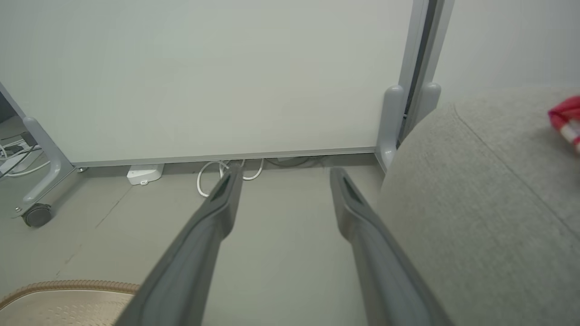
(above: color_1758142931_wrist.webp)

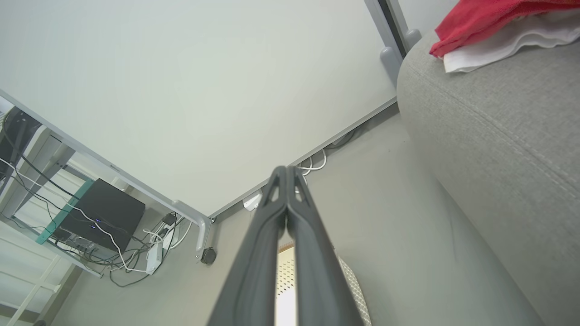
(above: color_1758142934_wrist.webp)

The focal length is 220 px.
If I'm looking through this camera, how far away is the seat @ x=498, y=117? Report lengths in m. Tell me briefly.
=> 0.205 m from the camera.
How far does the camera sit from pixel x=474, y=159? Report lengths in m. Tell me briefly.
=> Looks like 0.234 m.
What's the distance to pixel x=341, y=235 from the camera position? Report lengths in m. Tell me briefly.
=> Roughly 0.627 m from the viewpoint.
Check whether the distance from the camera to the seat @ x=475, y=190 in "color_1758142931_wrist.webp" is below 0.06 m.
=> no
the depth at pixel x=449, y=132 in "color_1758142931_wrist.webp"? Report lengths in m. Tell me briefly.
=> 0.196 m.
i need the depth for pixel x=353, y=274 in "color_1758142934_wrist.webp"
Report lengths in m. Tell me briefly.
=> About 0.540 m from the camera.
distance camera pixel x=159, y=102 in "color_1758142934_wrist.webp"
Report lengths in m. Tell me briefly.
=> It's about 0.673 m away.
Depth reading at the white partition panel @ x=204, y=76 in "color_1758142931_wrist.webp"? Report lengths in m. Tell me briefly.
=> I'd estimate 0.488 m.
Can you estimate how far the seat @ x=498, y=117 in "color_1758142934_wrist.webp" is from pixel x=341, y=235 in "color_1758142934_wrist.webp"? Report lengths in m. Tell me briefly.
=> Best guess: 0.494 m.
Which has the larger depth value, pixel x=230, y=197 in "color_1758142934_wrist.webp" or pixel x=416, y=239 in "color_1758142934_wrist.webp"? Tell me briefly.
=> Pixel x=230, y=197 in "color_1758142934_wrist.webp" is farther.
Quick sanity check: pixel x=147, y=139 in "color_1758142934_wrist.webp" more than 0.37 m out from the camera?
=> yes
